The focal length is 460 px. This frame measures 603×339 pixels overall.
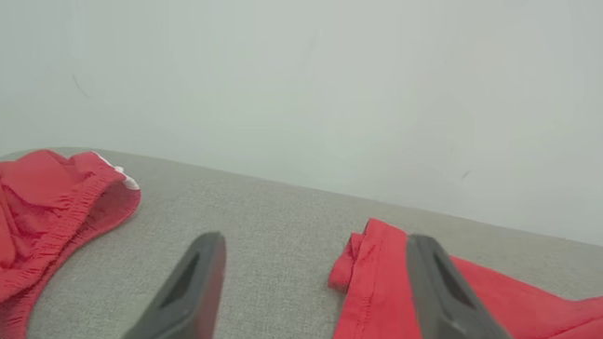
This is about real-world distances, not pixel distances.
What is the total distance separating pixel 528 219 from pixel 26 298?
693mm

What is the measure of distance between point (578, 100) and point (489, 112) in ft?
0.410

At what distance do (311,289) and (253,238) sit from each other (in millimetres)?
77

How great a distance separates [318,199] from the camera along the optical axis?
0.474 meters

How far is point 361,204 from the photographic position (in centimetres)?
48.8

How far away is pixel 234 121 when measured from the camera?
0.682m

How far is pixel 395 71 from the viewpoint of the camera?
65.2 centimetres

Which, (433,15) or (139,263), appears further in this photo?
(433,15)

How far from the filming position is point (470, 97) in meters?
0.658

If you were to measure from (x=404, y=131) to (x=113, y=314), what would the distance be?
0.508 metres

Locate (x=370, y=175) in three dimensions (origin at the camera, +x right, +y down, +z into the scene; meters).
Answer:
(0.108, 0.010, 0.700)

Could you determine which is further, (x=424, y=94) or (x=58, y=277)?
(x=424, y=94)

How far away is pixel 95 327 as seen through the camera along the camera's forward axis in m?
0.259

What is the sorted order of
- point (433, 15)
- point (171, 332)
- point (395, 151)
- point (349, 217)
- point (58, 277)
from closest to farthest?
point (171, 332), point (58, 277), point (349, 217), point (433, 15), point (395, 151)

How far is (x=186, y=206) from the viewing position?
1.351ft

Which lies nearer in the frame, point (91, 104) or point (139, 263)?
point (139, 263)

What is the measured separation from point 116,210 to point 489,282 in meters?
0.303

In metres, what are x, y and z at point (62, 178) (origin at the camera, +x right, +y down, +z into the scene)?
(-0.187, 0.007, 0.355)

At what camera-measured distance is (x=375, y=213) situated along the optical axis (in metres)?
0.470

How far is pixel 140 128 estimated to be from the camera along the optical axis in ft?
2.266

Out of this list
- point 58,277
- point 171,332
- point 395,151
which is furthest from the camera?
point 395,151

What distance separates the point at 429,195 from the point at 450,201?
0.119 feet

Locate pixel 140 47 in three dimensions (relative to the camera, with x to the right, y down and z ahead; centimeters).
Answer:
(-22.3, -16.9, 65.5)
